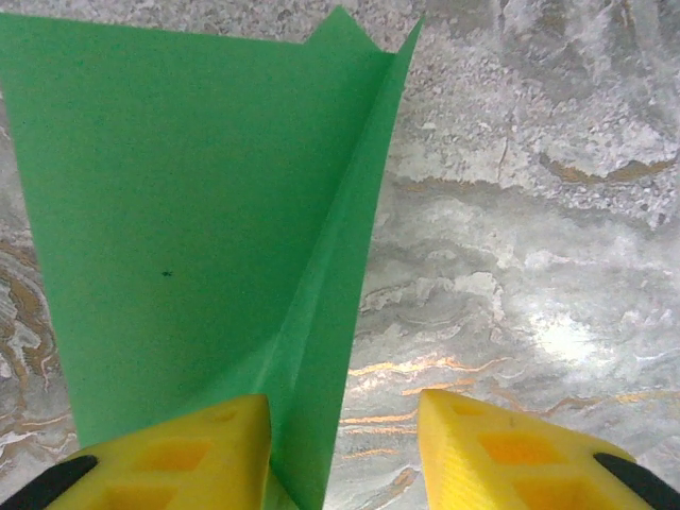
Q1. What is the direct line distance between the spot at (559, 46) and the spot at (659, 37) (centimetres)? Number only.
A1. 2.7

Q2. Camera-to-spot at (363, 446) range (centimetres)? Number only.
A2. 13.0

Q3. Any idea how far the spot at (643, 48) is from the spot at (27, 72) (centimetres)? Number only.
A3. 15.7

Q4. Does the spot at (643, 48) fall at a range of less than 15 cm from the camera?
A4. Yes

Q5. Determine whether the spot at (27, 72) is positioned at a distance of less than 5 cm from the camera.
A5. No

